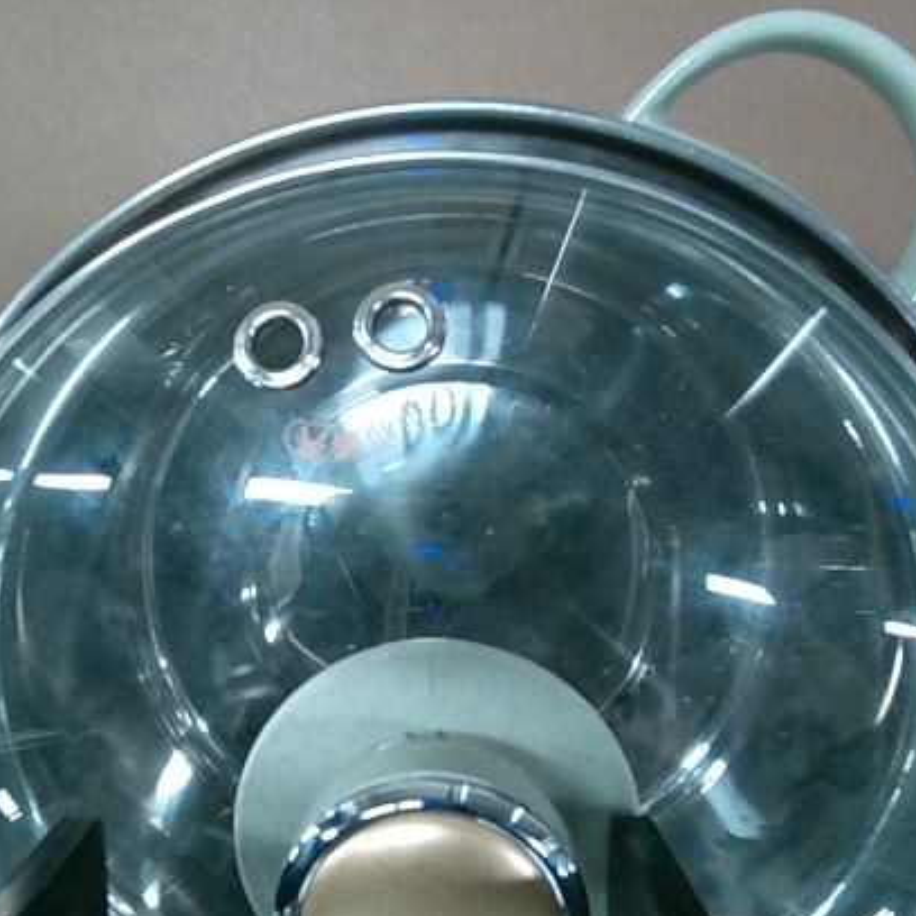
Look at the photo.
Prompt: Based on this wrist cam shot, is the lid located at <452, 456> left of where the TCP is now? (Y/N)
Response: N

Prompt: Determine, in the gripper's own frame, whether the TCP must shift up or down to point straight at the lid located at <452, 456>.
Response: up

